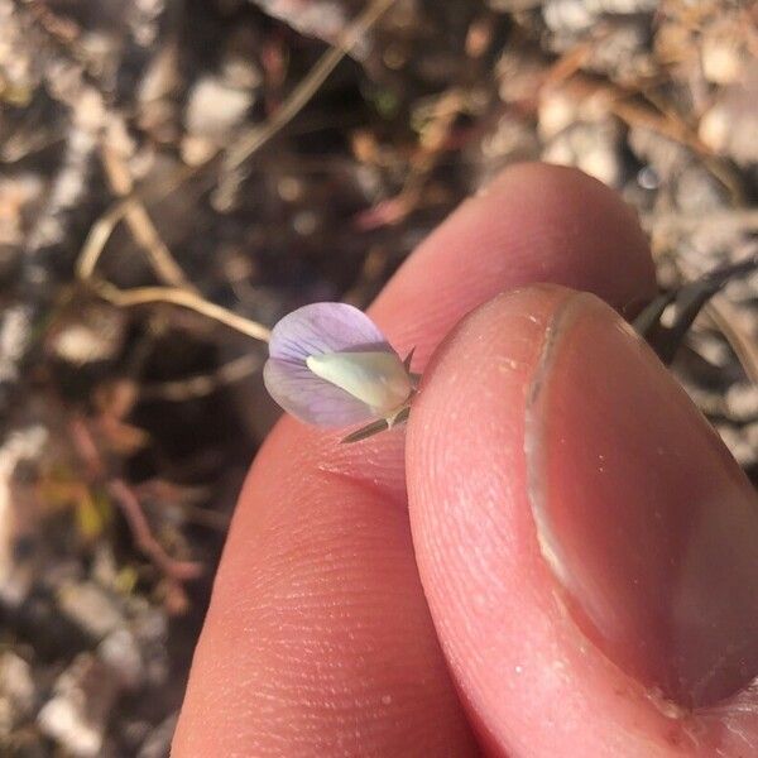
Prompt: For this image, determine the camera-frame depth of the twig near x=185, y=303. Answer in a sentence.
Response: It's 0.143 meters away.

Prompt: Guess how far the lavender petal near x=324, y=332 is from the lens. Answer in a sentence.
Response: I'd say 0.104 meters.

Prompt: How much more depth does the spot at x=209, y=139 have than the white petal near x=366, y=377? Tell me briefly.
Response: Roughly 0.043 meters farther from the camera.

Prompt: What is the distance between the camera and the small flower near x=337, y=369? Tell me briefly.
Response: 0.102 meters from the camera.

